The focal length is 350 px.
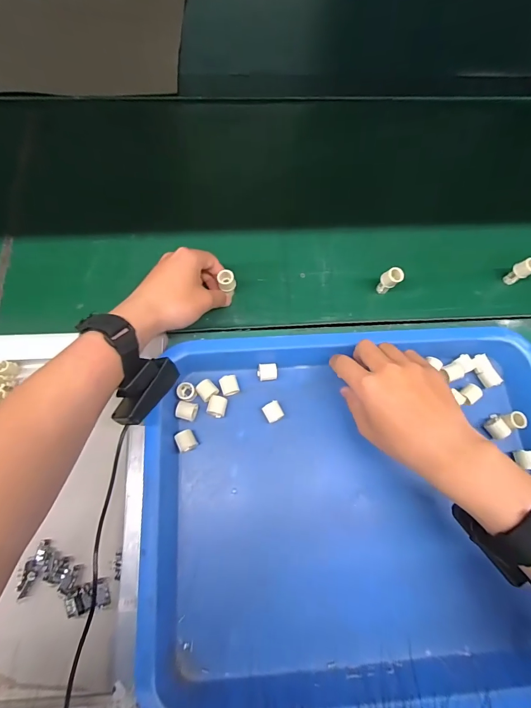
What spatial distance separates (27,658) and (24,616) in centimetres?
3.9

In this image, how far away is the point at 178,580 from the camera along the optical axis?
0.333 meters

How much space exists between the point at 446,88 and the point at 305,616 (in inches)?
49.98

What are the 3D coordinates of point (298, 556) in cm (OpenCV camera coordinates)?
(3.3, 20.5, 35.2)

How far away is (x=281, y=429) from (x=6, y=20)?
835mm

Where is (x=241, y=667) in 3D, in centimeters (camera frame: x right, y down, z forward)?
(-2.2, 28.6, 31.6)

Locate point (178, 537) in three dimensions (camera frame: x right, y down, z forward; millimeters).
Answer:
(-87, 182, 343)

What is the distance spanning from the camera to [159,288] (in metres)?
0.338

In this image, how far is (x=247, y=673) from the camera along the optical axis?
314mm

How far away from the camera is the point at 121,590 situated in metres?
0.317

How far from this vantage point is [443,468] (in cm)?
27.6

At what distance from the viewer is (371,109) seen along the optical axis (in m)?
0.660

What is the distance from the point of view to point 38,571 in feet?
1.089

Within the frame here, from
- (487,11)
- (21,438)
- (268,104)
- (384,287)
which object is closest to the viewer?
(21,438)

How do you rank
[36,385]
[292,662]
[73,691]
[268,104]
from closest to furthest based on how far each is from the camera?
[36,385] → [73,691] → [292,662] → [268,104]

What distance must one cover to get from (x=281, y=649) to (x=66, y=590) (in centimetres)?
20.8

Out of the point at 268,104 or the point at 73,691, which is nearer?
the point at 73,691

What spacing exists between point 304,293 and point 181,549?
0.323 meters

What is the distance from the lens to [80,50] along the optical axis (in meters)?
0.581

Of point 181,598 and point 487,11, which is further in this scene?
point 487,11

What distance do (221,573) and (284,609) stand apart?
7.0 centimetres

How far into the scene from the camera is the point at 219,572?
341mm

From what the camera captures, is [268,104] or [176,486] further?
[268,104]
